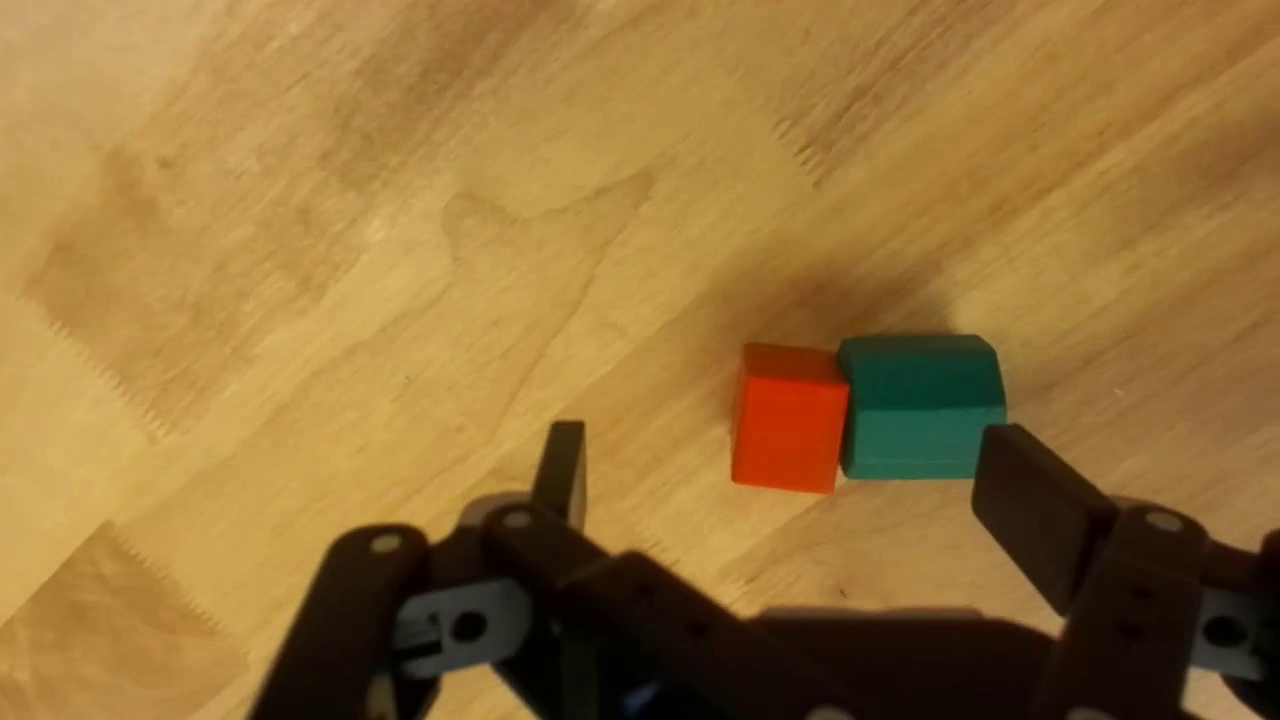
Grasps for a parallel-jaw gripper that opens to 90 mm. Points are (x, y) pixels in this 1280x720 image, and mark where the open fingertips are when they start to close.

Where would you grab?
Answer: [[848, 300], [849, 485]]

